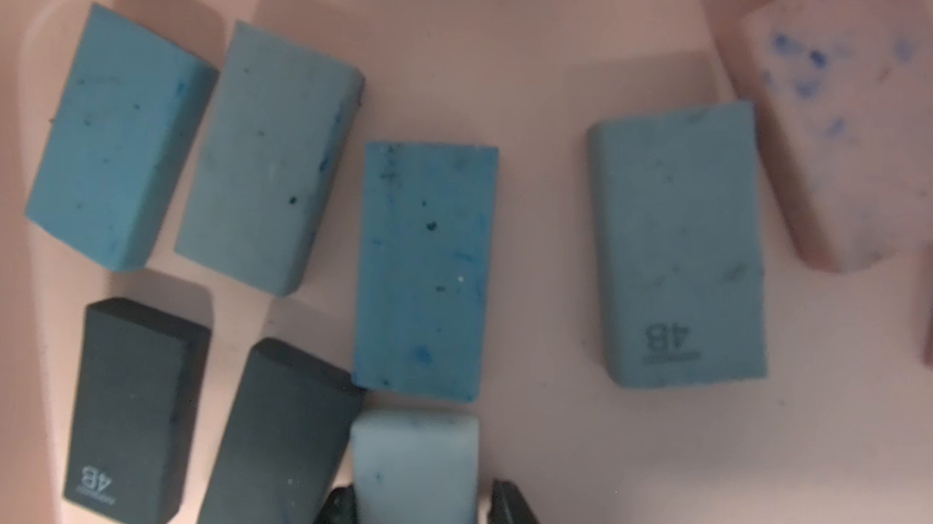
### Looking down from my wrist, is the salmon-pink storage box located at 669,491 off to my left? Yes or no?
No

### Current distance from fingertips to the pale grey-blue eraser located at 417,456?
About 0.5 inches

